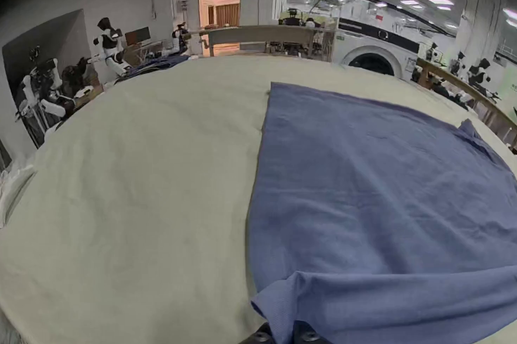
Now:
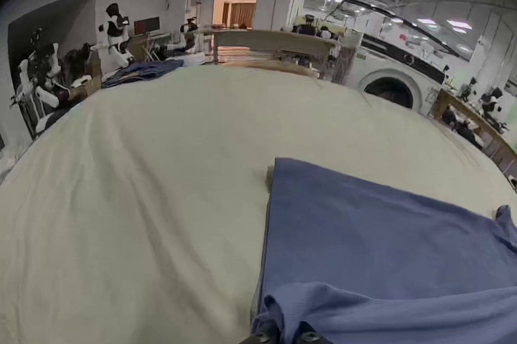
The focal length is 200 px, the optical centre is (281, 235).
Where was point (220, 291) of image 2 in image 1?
[244, 124]
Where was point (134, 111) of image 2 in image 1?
[164, 83]
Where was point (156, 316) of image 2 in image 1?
[204, 136]
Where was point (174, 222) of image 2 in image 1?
[213, 110]
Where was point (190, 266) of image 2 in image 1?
[226, 119]
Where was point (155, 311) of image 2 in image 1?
[204, 135]
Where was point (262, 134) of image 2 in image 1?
[262, 81]
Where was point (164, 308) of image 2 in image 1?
[209, 133]
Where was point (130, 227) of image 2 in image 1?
[184, 115]
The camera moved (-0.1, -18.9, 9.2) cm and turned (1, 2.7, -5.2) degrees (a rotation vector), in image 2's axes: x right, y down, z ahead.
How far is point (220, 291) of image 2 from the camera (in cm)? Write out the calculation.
Match in image 1: (244, 124)
Lens distortion: too large to triangulate
Depth ≈ 14.3 cm
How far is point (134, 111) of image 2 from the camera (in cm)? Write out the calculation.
Match in image 1: (164, 83)
Lens distortion: too large to triangulate
Depth ≈ 28.1 cm
